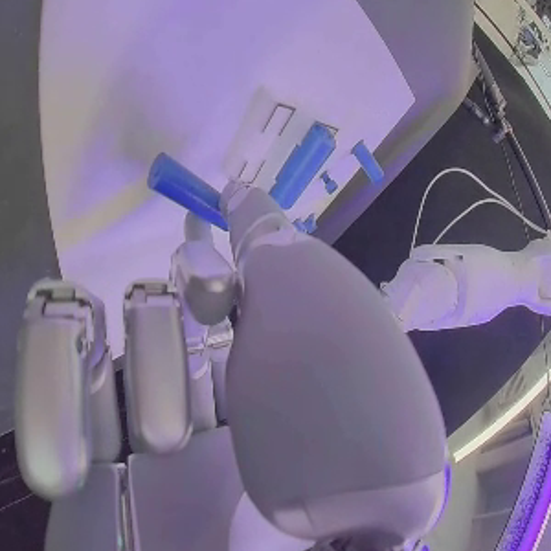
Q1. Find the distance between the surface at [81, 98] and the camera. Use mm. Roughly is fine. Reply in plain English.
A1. The estimated depth of the surface at [81, 98] from the camera is 65 mm.

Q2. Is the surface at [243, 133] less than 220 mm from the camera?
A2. yes

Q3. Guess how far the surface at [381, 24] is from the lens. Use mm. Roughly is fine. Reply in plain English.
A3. The surface at [381, 24] has a depth from the camera of 136 mm.

